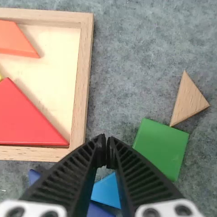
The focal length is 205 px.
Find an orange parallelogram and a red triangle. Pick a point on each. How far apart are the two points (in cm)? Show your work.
Orange parallelogram: at (2, 38), depth ≈ 16.3 cm
Red triangle: at (14, 119), depth ≈ 14.8 cm
Gap across the image ≈ 6.6 cm
Depth gap = 16.3 − 14.8 = 1.5 cm
Straight-line distance = √(gap across the image² + depth gap²) = √(6.6² + 1.5²) = 6.8 cm
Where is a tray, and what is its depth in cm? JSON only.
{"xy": [87, 67], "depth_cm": 16.4}
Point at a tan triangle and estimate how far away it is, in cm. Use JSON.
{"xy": [188, 100], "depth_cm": 16.1}
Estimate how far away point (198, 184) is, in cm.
15.1
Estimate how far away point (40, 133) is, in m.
0.146
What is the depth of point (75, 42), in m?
0.175
